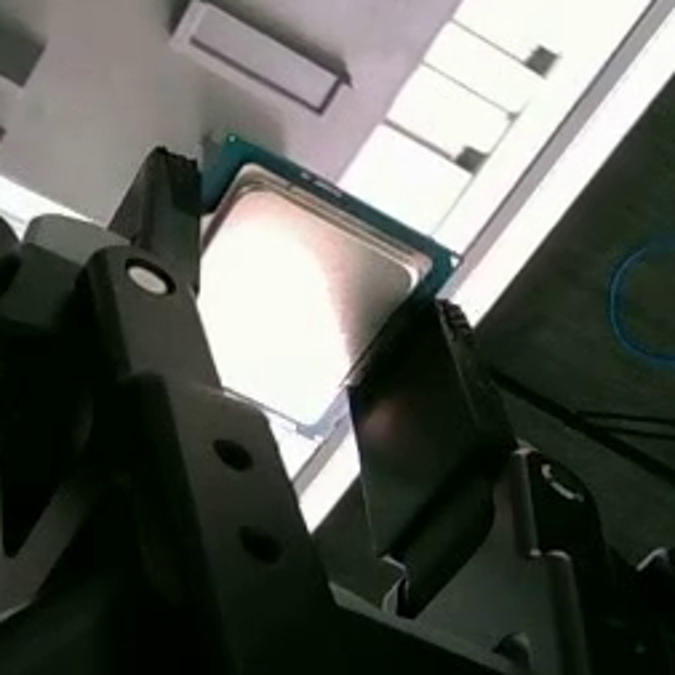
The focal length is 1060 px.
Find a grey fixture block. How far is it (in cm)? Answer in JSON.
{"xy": [212, 36], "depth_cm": 33.0}
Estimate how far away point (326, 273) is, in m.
0.145
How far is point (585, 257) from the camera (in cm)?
134.6
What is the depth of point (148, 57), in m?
0.343
